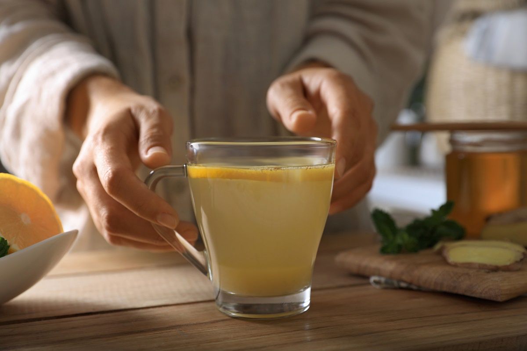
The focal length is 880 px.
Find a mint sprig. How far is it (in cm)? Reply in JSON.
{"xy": [416, 231], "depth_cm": 62.4}
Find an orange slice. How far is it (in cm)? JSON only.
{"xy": [263, 172], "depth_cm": 48.6}
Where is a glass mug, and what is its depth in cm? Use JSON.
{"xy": [255, 219], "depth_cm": 49.5}
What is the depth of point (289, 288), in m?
0.511
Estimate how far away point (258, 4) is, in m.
0.798
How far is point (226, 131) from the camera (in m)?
0.808
